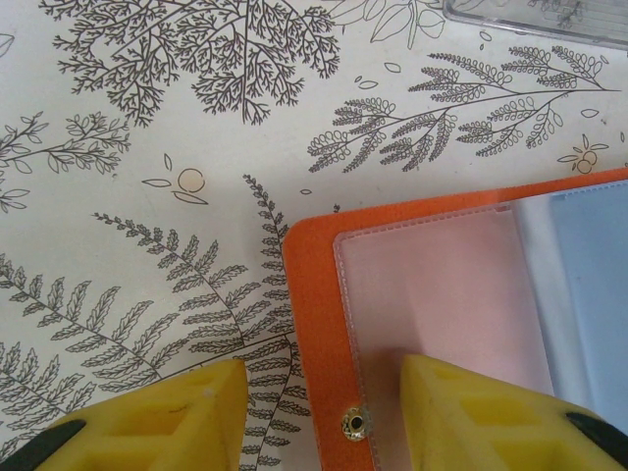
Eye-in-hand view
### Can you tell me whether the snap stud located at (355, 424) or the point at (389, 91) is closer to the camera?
the snap stud located at (355, 424)

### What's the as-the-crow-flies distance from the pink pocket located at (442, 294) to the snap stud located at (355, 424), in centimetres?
about 4.2 cm

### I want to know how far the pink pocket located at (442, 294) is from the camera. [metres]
about 0.107 m

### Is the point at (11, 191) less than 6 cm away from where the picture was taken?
no

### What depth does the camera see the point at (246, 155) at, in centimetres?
about 11.4 cm

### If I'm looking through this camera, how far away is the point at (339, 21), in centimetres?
about 12.0 cm

